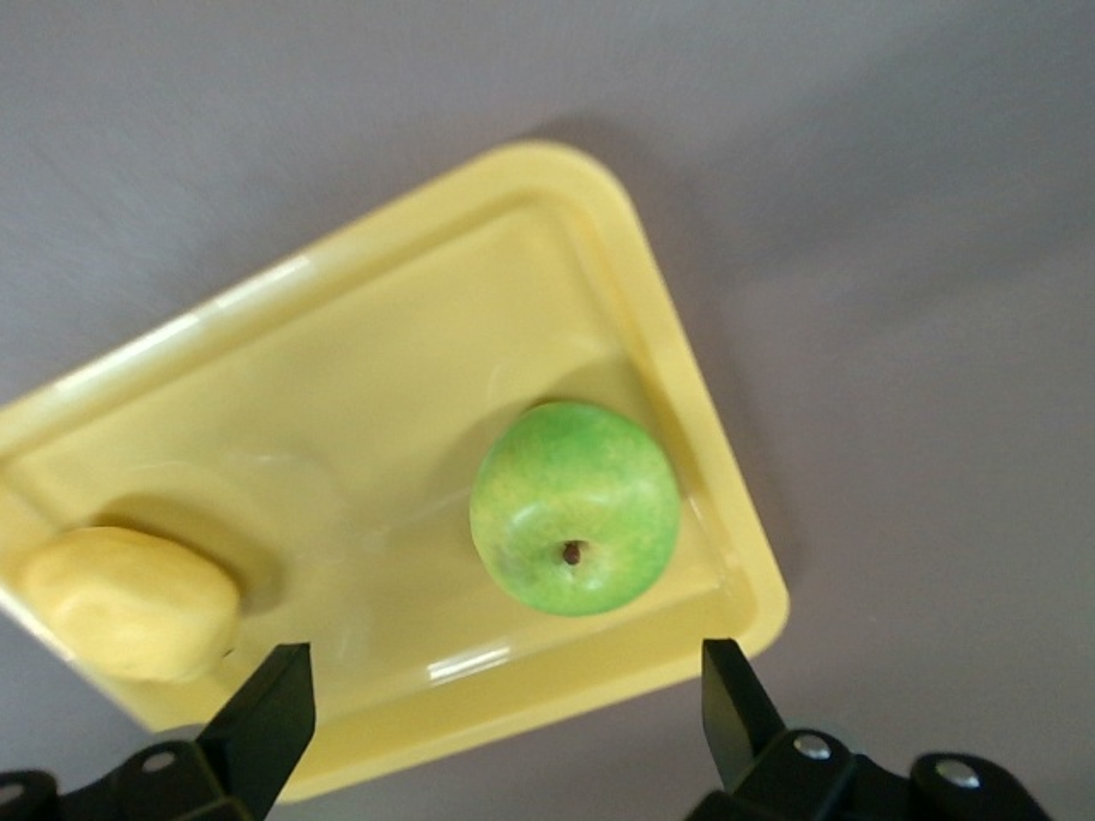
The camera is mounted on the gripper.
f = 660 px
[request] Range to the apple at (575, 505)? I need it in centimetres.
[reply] 23.1 centimeters
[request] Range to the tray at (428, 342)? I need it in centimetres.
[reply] 27.1 centimeters
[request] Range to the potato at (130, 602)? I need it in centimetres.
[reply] 28.7 centimeters
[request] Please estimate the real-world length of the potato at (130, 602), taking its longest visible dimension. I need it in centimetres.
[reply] 9.8 centimeters
